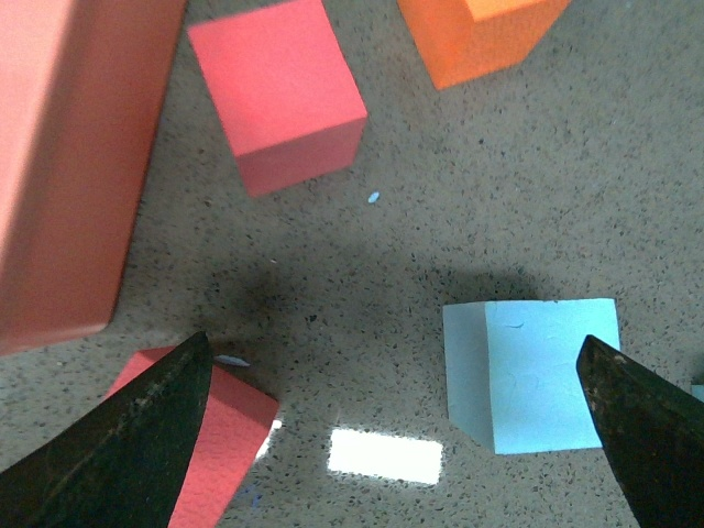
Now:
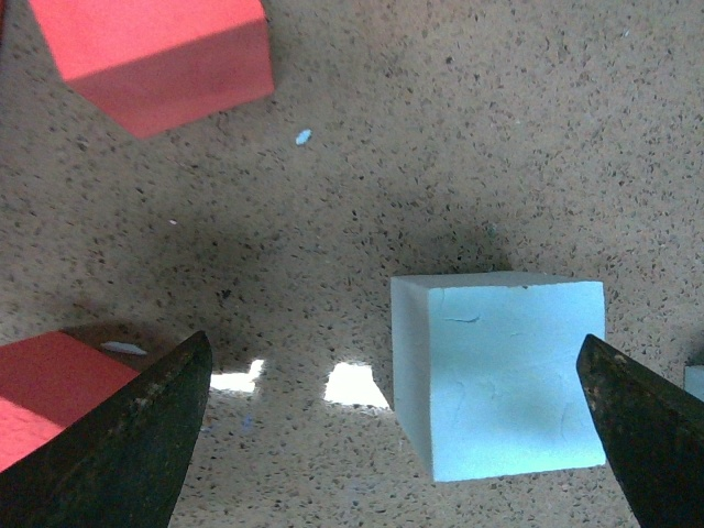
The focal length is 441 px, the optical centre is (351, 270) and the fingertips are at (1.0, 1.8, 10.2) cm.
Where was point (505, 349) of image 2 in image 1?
[544, 349]
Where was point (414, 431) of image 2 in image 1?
[472, 422]
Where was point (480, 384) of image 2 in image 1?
[527, 376]
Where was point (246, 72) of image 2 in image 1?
[340, 150]
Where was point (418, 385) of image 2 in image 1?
[475, 382]
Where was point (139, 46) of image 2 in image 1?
[283, 133]
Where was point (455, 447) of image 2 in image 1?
[511, 426]
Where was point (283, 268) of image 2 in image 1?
[358, 298]
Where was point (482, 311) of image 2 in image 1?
[525, 319]
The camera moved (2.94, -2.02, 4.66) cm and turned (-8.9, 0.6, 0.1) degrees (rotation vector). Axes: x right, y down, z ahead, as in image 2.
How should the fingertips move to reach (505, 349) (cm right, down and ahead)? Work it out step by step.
Same point in image 1: (544, 349)
Lens distortion: small
Corrected for the turn = (544, 349) rotated by (8.9, -0.6, -0.1) degrees = (536, 279)
Disparity in y = 279 − 349 = -70 px
Pixels from centre = 279 − 270 = 9 px
Depth = (focal length × move down − pixels from centre × move ahead) / disparity = (441 × (-2.02) − 9 × 4.66) / (-70) = (-890.82 − 41.94) / (-70) = -932.76 / (-70) = 13.3 cm
Right of the camera = (x − centre x) × depth / focal length = (505 − 351) × 13.3 / 441 = 4.6 cm
Down from the camera = (y − centre y) × depth / focal length = (349 − 270) × 13.3 / 441 = 2.4 cm
From the fingertips = (right, down, depth) − fingertips = (4.6, 2.4, 13.3) − (1.0, 1.8, 10.2) = (3.6, 0.6, 3.1) cm
Between the fingers? no
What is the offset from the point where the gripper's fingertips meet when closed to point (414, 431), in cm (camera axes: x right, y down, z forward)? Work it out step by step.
Same point in image 1: (472, 422)
Lens distortion: small
Corrected for the turn = (472, 422) rotated by (8.9, -0.6, -0.1) degrees = (463, 348)
Disparity in y = 348 − 431 = -83 px
Pixels from centre = 348 − 270 = 78 px
Depth = (focal length × move down − pixels from centre × move ahead) / disparity = (441 × (-2.02) − 78 × 4.66) / (-83) = (-890.82 − 363.48) / (-83) = -1254.3 / (-83) = 15.1 cm
Right of the camera = (x − centre x) × depth / focal length = (414 − 351) × 15.1 / 441 = 2.2 cm
Down from the camera = (y − centre y) × depth / focal length = (431 − 270) × 15.1 / 441 = 5.5 cm
From the fingertips = (right, down, depth) − fingertips = (2.2, 5.5, 15.1) − (1.0, 1.8, 10.2) = (1.2, 3.7, 4.9) cm
Between the fingers? no
